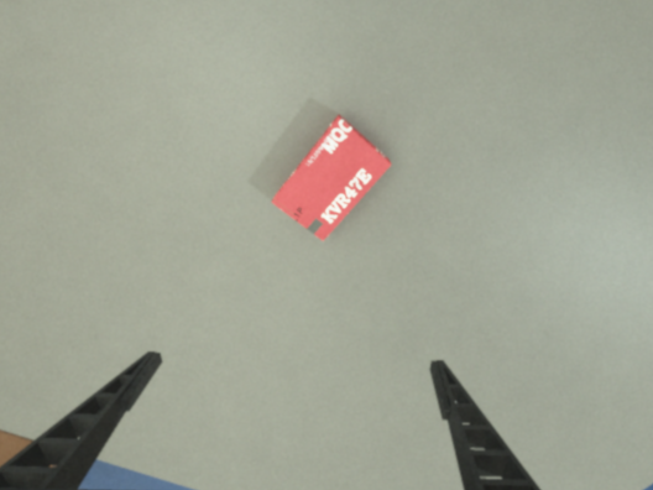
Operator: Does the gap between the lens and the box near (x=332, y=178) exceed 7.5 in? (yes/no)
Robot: yes
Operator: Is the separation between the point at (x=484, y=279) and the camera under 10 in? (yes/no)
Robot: no
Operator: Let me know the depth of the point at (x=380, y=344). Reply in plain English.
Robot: Close to 18.6 in.
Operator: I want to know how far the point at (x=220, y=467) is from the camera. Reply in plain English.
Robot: Its depth is about 23.2 in.
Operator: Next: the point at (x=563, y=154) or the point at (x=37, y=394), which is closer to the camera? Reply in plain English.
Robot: The point at (x=563, y=154), I think.
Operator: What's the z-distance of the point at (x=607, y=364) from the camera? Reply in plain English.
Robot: Its depth is about 18.4 in.
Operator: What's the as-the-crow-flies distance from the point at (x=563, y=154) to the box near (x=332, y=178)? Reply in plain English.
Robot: About 9.4 in, straight-line.
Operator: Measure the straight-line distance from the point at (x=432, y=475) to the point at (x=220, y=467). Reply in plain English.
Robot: approx 13.7 in
